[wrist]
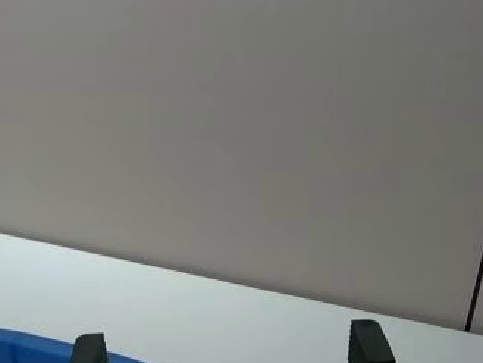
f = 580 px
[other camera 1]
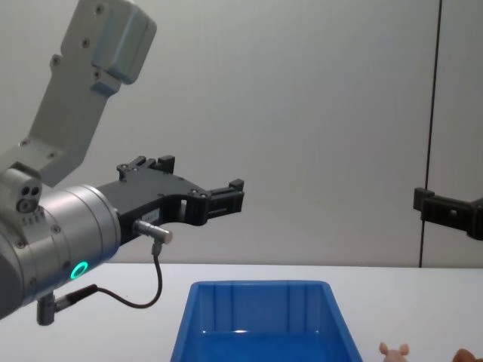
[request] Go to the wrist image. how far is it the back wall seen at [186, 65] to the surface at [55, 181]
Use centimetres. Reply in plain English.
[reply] I get 22.4cm.
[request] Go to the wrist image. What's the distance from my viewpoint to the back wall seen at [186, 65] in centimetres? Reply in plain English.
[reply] Its depth is about 57.7cm.
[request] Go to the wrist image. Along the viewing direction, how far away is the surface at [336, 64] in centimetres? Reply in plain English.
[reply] That's 53.1cm.
